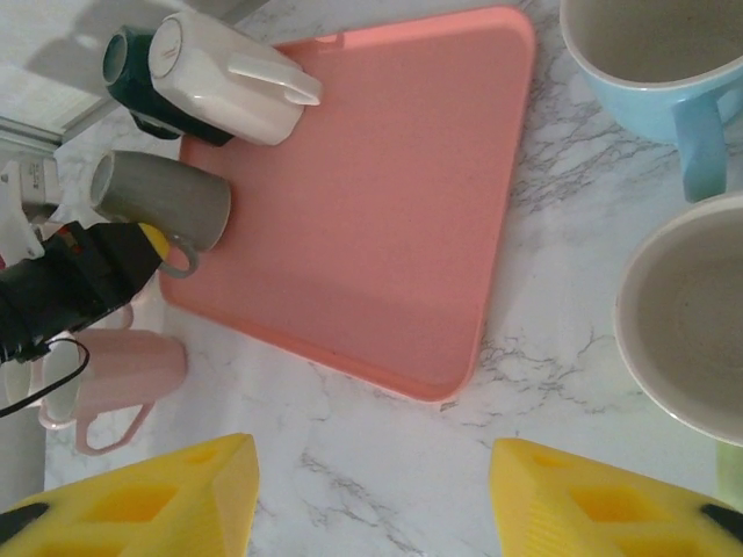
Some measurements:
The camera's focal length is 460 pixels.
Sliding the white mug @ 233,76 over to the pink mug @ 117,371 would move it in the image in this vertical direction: down.
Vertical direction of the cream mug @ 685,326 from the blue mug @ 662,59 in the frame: down
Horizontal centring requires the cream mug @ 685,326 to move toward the left.
